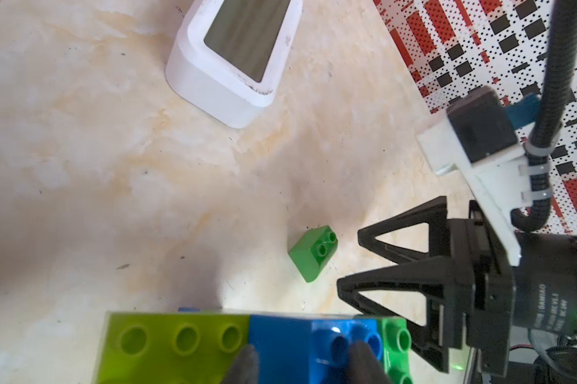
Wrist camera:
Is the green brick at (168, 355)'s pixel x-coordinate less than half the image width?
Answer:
yes
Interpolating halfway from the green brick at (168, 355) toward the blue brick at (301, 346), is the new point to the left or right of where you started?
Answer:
right
